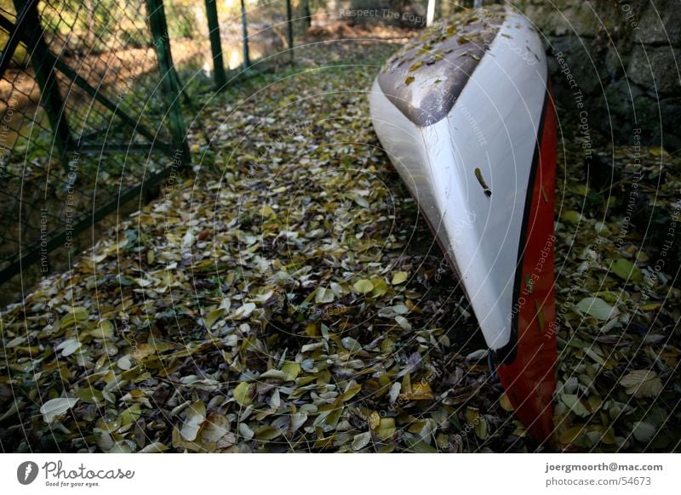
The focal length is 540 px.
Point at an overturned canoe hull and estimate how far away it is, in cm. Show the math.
Position in the image: (485, 184)
Edge pixels: (451, 28), (543, 436)
Size in pixels = √((543 − 451)² + (436 − 28)²) = 418 px
Actual size ≈ 150.0 cm
Depth = focal length × actual size ÷ size in pixels = 540 × 150.0 ÷ 418 = 193.8 cm
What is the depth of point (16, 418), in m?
1.647
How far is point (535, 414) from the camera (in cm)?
152.1
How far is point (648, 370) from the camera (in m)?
1.684
